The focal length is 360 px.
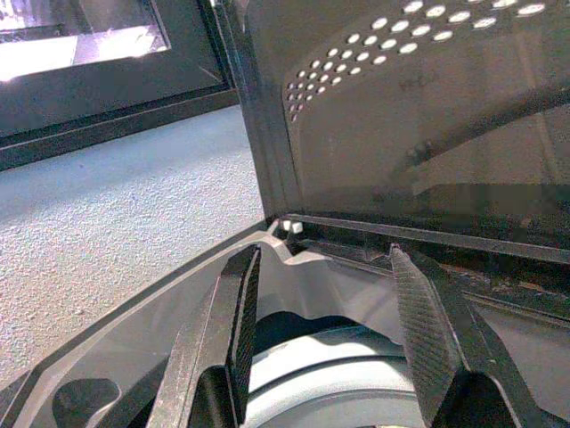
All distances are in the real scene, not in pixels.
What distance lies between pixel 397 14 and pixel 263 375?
13.51 inches

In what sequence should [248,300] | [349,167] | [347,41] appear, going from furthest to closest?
[349,167], [347,41], [248,300]

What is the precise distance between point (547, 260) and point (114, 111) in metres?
0.49

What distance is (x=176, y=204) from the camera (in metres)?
0.53

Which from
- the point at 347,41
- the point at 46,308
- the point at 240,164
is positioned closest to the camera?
the point at 347,41

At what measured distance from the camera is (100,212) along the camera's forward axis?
1.550ft

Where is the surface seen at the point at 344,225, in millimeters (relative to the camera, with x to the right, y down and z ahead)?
(51, 13, 312)

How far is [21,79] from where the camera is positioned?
42.1 centimetres

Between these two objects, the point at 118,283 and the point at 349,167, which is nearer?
the point at 349,167

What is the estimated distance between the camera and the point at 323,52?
0.30 m

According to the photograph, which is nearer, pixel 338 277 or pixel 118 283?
pixel 338 277

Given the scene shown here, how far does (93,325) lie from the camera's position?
32.8cm

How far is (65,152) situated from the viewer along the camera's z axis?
438mm

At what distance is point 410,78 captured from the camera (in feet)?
0.82

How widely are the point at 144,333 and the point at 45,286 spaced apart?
0.692ft

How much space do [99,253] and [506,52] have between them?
48.6cm

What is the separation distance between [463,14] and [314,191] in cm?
20.9

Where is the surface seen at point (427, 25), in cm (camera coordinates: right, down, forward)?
(8.9, -11.6, 22.5)

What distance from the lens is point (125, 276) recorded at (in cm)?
49.9

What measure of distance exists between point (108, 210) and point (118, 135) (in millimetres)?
99

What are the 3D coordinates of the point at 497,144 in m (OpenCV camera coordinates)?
(0.132, -0.041, 0.224)

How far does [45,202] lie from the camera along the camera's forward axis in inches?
17.27
